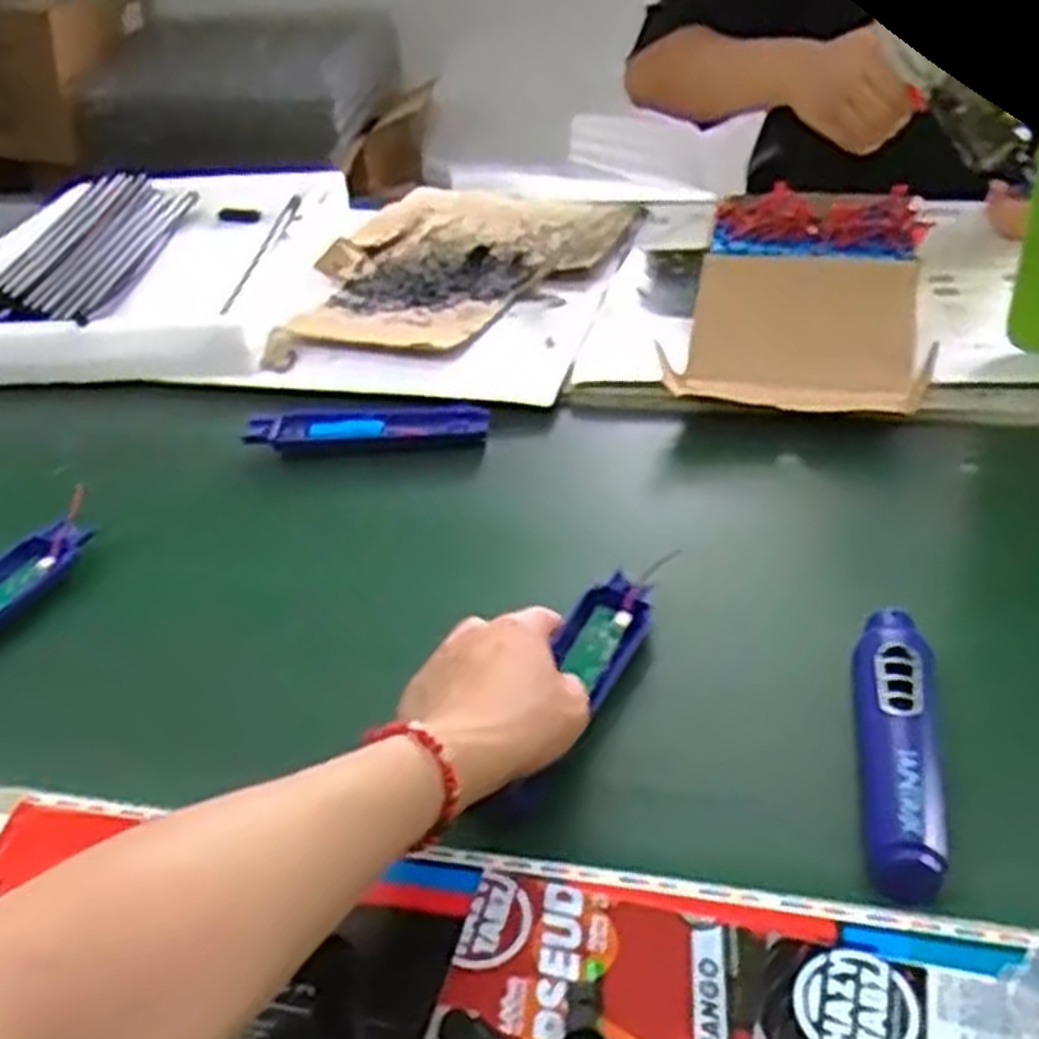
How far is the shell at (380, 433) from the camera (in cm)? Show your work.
Edges: (241, 436), (490, 420)
Actual size ≈ 17.8 cm
Size in pixels = √((490 - 241)² + (436 - 420)²) = 250 px
Focal length ≈ 1100 px
Distance = focal length · actual size / size in pixels = 1100 · 17.8 / 250 = 78.3 cm
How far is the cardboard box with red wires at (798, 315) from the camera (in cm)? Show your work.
Edges: (658, 347), (937, 347)
Actual size ≈ 21.5 cm
Size in pixels = 937 - 658 = 279 px
Distance = focal length · actual size / size in pixels = 1100 · 21.5 / 279 = 84.8 cm
